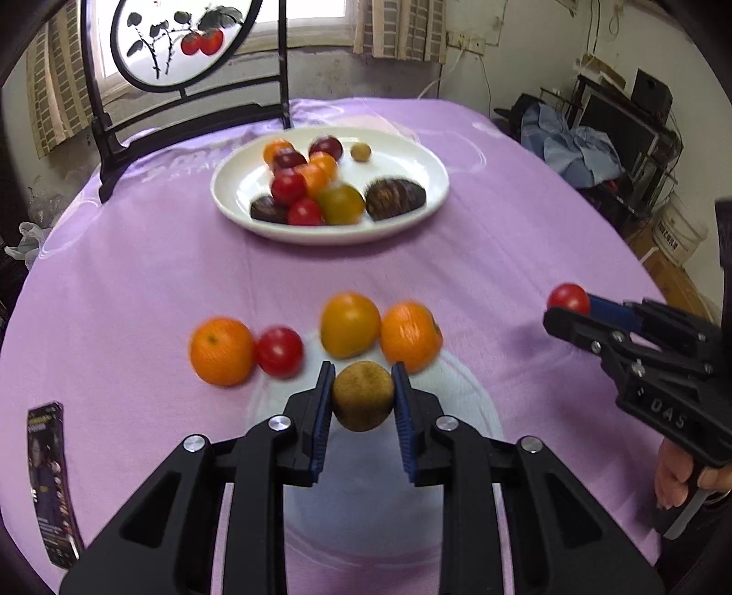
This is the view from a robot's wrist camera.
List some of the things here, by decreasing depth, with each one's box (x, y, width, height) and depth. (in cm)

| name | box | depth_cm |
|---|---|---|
| white oval plate | [210, 126, 239, 119] | 32.1 |
| dark red grape | [309, 136, 35, 25] | 29.0 |
| dark red grape | [273, 148, 34, 23] | 26.3 |
| dark brown wrinkled fruit | [366, 178, 60, 43] | 22.2 |
| dark brown wrinkled fruit | [250, 195, 38, 30] | 21.6 |

